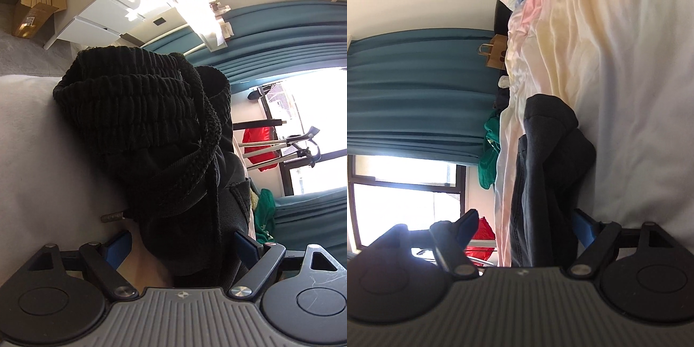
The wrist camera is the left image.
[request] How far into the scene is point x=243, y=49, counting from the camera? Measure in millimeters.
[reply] 1497
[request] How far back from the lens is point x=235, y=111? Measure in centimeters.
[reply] 178.7
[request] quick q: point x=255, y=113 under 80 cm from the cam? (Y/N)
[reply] N
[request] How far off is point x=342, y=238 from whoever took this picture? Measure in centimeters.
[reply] 146.6
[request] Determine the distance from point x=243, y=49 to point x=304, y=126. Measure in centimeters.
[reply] 98.1
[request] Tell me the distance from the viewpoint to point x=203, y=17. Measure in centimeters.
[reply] 99.6
